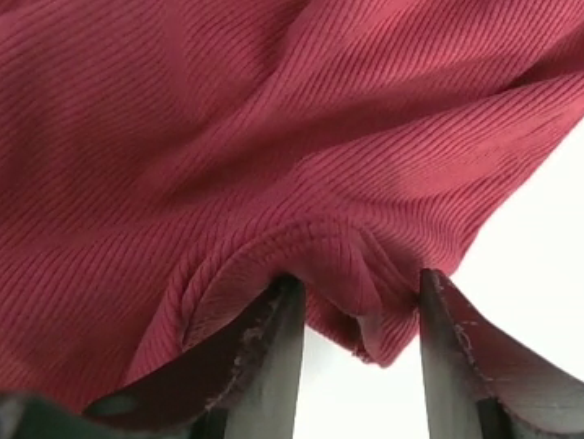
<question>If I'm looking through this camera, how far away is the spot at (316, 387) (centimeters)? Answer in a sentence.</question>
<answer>It's 18.1 cm away.</answer>
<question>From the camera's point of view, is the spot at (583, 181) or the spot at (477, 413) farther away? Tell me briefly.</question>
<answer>the spot at (583, 181)</answer>
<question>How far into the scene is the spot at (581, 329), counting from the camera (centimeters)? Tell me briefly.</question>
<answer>Looks like 19.4 cm.</answer>
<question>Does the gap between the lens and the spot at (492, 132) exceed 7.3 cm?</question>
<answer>yes</answer>
